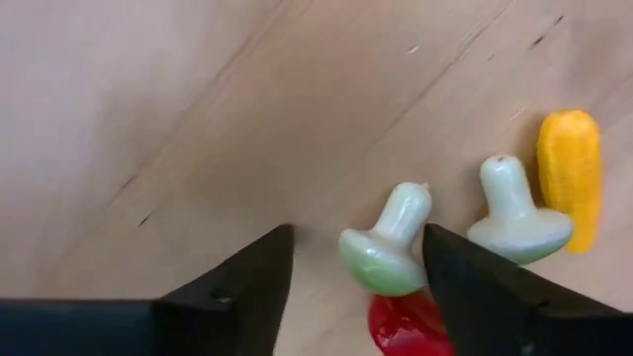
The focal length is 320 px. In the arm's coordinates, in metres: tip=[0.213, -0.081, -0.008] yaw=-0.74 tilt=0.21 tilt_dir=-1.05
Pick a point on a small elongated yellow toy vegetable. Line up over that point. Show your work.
Small elongated yellow toy vegetable: at (568, 146)
Where the gripper would land: (348, 236)
Error right in the picture ≈ 0.065 m
Error up in the picture ≈ 0.031 m
Picture right, in the arm's axes = (cos(yaw), sin(yaw)) = (cos(-0.74), sin(-0.74)) = (0.738, -0.674)
Picture up, in the arm's axes = (-sin(yaw), cos(yaw)) = (0.674, 0.738)
Move = error right × picture right + error up × picture up = 0.065 × (0.738, -0.674) + 0.031 × (0.674, 0.738) = (0.069, -0.021) m
Goal = tip + move = (0.213, -0.081) + (0.069, -0.021) = (0.282, -0.102) m
Length of the move = √(0.069² + (-0.021)²) = 0.072 m
Already lined up (within 0.02 m)? 0.072 ≥ 0.02, so no
